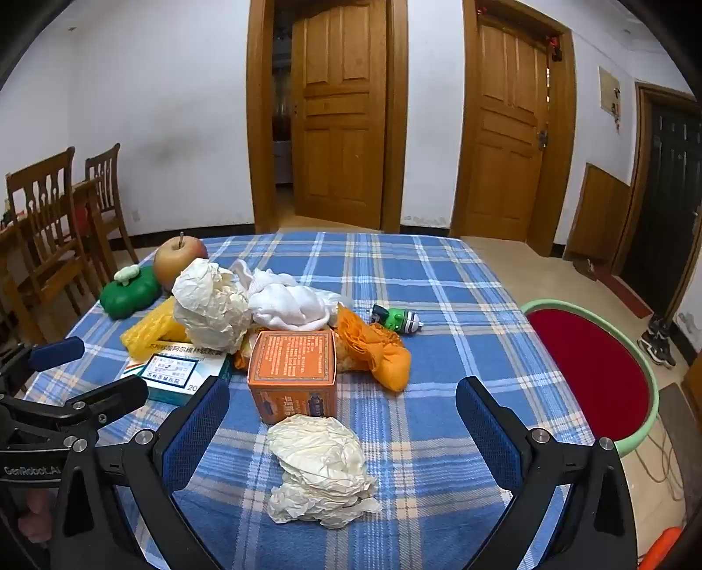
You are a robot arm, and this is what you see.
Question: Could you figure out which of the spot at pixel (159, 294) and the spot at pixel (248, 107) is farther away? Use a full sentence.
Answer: Between the spot at pixel (159, 294) and the spot at pixel (248, 107), the more distant from the lens is the spot at pixel (248, 107).

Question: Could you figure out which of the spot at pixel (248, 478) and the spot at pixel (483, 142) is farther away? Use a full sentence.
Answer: Between the spot at pixel (248, 478) and the spot at pixel (483, 142), the more distant from the lens is the spot at pixel (483, 142).

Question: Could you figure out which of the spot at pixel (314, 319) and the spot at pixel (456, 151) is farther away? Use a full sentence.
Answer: Between the spot at pixel (314, 319) and the spot at pixel (456, 151), the more distant from the lens is the spot at pixel (456, 151).

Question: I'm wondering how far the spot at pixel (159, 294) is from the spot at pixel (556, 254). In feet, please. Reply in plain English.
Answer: Straight-line distance, the spot at pixel (556, 254) to the spot at pixel (159, 294): 8.3 ft.

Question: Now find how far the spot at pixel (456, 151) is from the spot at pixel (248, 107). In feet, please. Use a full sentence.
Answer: A straight line from the spot at pixel (248, 107) to the spot at pixel (456, 151) would be 4.3 ft long.

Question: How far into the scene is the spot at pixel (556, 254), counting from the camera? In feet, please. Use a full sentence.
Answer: The camera sees the spot at pixel (556, 254) at a depth of 5.8 ft.

